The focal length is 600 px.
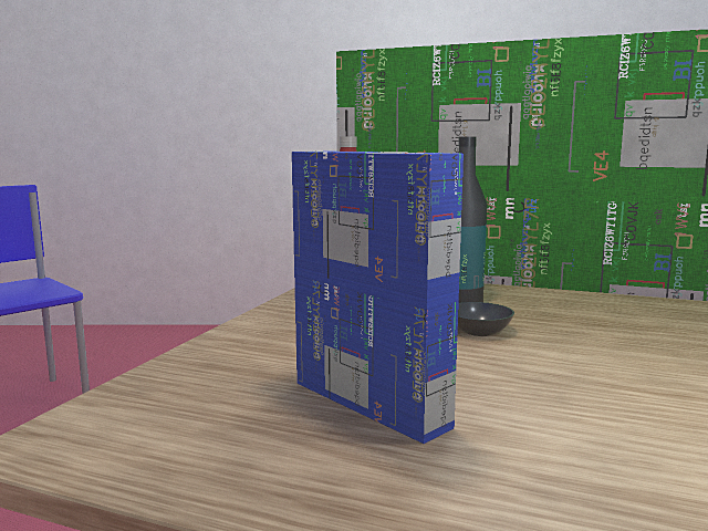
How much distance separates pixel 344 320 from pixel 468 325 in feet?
1.003

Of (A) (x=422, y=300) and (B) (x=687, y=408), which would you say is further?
(B) (x=687, y=408)

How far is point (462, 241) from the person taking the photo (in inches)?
40.59

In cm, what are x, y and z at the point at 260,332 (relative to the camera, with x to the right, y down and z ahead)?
(-14.7, 10.5, 94.3)

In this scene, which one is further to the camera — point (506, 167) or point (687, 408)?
point (506, 167)

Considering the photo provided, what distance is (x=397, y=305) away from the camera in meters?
0.593

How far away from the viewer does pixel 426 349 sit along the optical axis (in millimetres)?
573

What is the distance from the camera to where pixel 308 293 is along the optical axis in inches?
27.52

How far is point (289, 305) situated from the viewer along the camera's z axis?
3.589ft

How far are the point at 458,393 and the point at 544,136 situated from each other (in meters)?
0.734

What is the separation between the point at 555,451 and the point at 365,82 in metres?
1.000

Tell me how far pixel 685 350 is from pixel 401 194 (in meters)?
0.550

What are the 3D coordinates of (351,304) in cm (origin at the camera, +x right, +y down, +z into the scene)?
(-0.3, 4.2, 64.5)

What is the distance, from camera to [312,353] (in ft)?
2.327

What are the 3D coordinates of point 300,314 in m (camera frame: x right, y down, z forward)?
(-0.064, 0.059, 0.716)

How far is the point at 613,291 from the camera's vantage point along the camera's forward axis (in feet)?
4.131

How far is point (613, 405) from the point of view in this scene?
0.679 m

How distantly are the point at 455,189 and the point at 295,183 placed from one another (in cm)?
20.3

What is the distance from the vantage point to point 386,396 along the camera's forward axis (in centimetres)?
62.3

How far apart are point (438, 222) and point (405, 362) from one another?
0.144 meters

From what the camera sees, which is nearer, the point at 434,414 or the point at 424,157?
the point at 424,157

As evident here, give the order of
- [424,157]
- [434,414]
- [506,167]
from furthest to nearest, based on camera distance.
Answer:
[506,167]
[434,414]
[424,157]

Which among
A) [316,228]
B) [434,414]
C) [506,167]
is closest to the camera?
[434,414]
